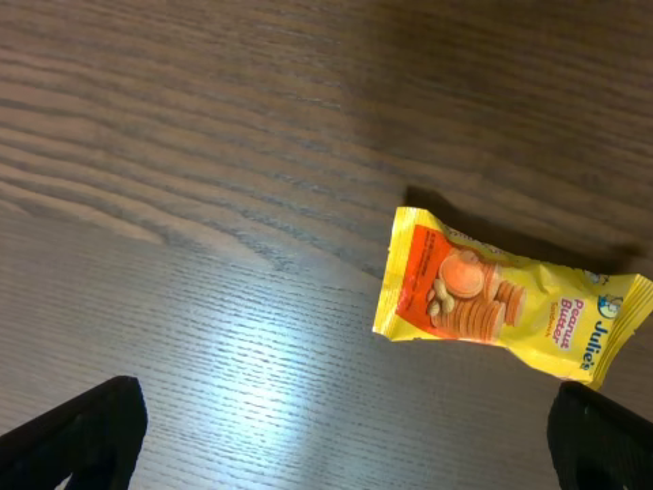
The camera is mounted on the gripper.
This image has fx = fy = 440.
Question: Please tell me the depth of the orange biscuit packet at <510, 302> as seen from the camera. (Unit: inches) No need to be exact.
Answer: about 8 in

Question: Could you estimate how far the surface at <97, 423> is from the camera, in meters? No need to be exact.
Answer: about 0.08 m

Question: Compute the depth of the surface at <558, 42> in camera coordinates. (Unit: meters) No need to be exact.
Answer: about 0.20 m

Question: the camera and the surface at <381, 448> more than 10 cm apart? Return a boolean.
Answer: true

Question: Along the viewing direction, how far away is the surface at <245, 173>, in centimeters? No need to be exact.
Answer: about 23 cm

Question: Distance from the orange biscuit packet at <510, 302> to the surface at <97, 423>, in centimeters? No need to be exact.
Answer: about 17 cm

